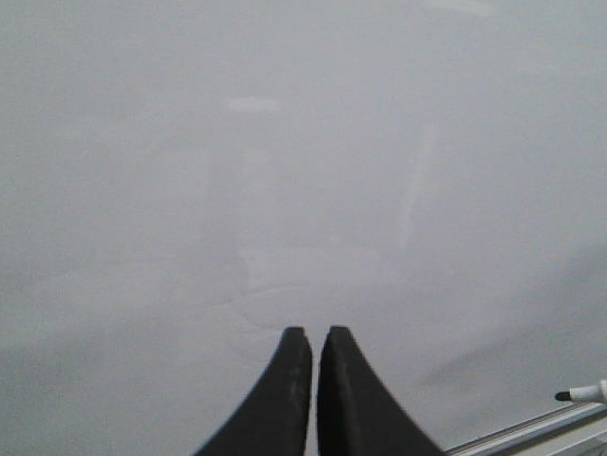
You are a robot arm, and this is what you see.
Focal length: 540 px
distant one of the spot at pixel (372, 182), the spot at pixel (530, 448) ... The spot at pixel (530, 448)
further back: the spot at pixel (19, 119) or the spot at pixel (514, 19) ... The spot at pixel (514, 19)
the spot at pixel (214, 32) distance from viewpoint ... 183 mm
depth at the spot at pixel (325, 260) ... 254 mm
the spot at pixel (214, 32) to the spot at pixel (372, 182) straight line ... 98 mm
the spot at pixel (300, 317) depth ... 263 mm
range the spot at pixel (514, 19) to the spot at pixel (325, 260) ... 138 mm
